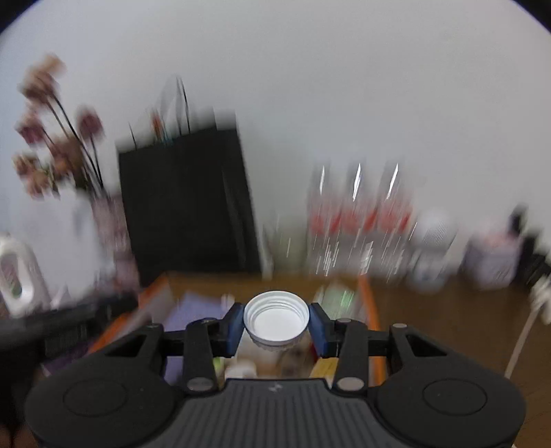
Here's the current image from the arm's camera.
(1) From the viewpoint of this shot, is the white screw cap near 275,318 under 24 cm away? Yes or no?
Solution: Yes.
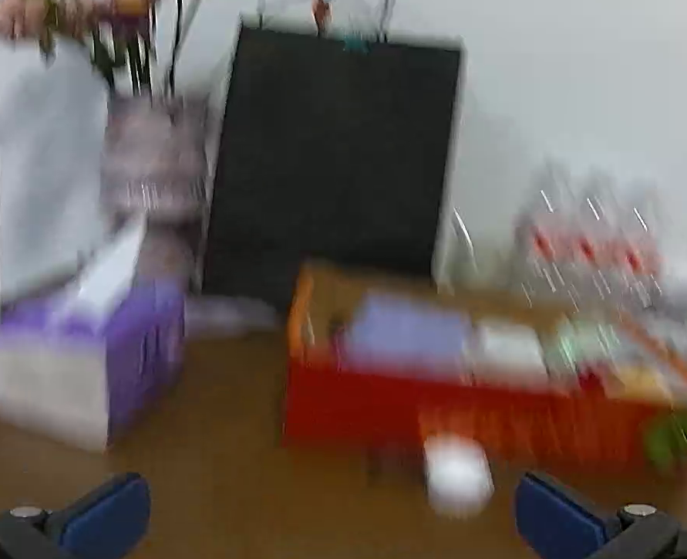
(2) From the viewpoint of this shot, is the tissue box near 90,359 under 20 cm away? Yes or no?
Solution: No.
